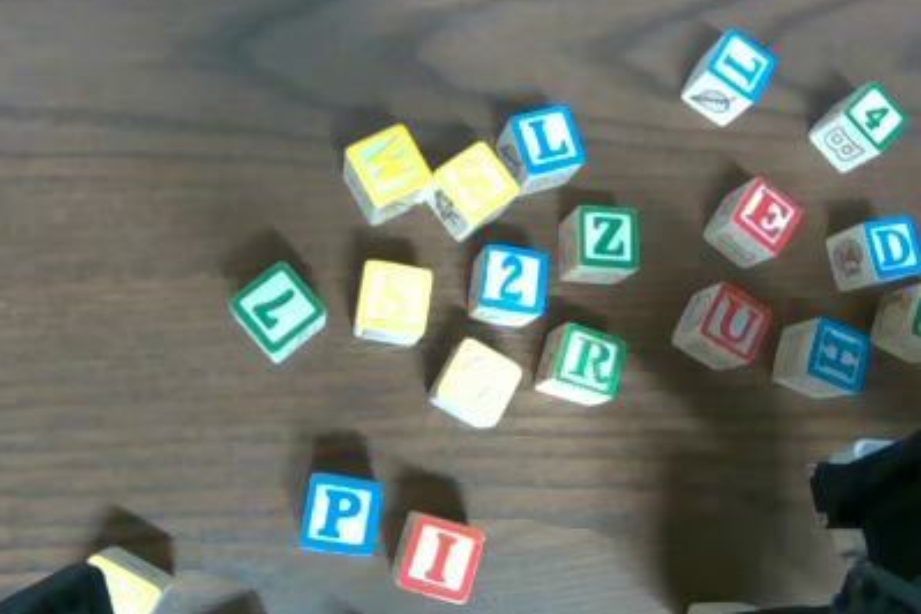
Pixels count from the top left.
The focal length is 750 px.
Input: Which direction, right or left, is a sideways-moving arm going if it passes over the cube at (728, 79) before the yellow block at (391, 322)?
Output: left
Input: From the camera's view, which side of the blue block at (345, 497), right or left, is nearer to the gripper?
Output: right
Input: Picture a shutter sliding up over the image from the bottom. Which gets covered first: the yellow block at (391, 322) or the cube at (728, 79)?
Output: the yellow block
Input: Would nudging the yellow block at (391, 322) leftward in the camera's view give it more room from the cube at (728, 79)?
Output: yes
Input: Reading the picture as a north-up map, is the cube at (728, 79) further south than the blue block at (345, 497)?
Output: no
